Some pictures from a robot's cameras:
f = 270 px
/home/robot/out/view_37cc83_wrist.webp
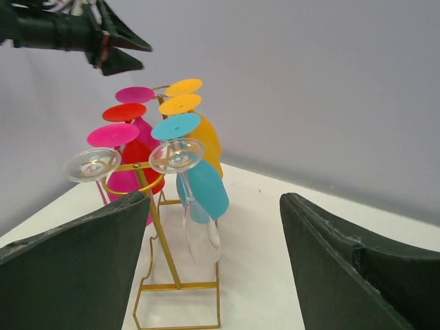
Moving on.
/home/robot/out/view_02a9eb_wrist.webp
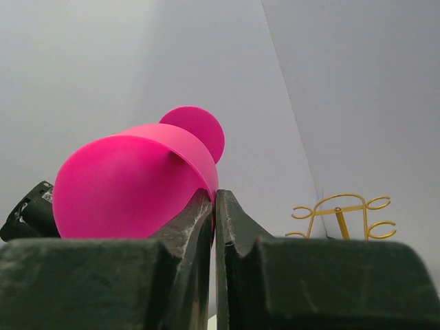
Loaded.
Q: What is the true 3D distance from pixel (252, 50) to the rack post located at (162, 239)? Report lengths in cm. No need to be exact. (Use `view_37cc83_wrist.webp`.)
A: 50
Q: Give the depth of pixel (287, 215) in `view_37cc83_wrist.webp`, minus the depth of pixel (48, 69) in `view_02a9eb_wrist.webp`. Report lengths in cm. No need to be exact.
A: -43
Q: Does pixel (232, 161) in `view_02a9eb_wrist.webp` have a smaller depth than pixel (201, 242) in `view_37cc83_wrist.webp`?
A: No
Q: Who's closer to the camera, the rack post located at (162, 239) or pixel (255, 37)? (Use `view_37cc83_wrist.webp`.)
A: rack post located at (162, 239)
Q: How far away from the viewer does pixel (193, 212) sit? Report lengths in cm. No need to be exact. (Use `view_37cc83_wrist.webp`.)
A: 40
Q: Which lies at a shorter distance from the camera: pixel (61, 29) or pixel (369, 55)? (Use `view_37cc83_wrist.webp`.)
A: pixel (61, 29)
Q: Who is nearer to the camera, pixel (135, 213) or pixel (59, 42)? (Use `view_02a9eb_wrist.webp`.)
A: pixel (135, 213)
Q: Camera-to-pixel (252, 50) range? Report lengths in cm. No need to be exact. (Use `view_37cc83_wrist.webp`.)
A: 66
